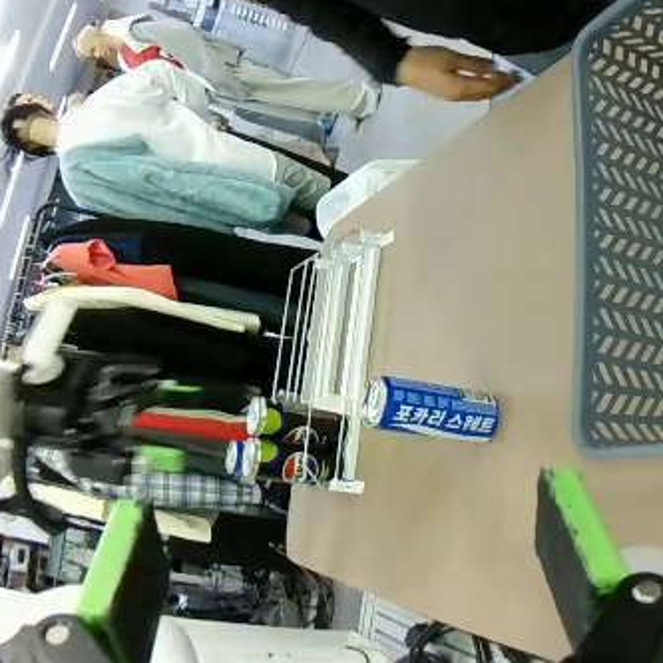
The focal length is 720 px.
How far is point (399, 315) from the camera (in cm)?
101.8
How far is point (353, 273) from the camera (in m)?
1.217
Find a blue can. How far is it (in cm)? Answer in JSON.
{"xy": [435, 409], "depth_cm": 71.3}
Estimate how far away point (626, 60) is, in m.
0.516
